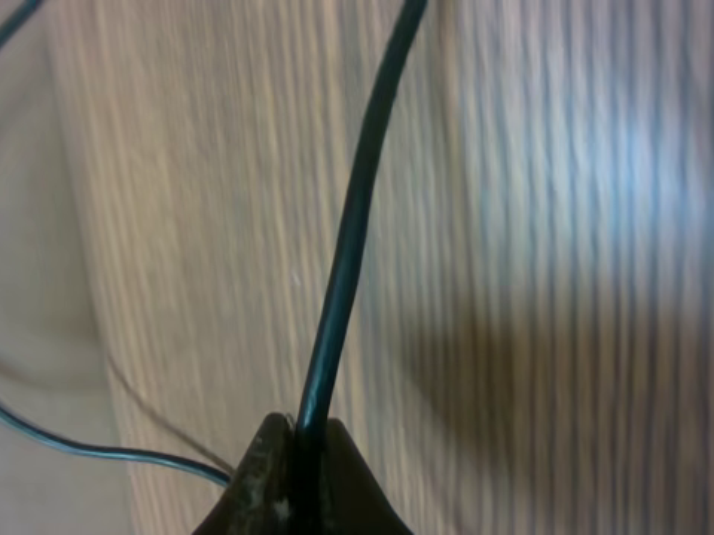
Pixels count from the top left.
Distance of the spot at x=626, y=144 from the lens? Use inches. Digits only. Answer: 3.9
Distance of the spot at x=329, y=40 from the lens? Use inches. Digits only. Answer: 5.2
Distance of the spot at x=55, y=461 from the lens? Use inches. Digits only. Answer: 9.1
Distance of the spot at x=110, y=155 from the lens? Use inches. Digits only. Answer: 8.0
Distance of the spot at x=357, y=357 from the lens? Use inches. Digits only. Answer: 5.8
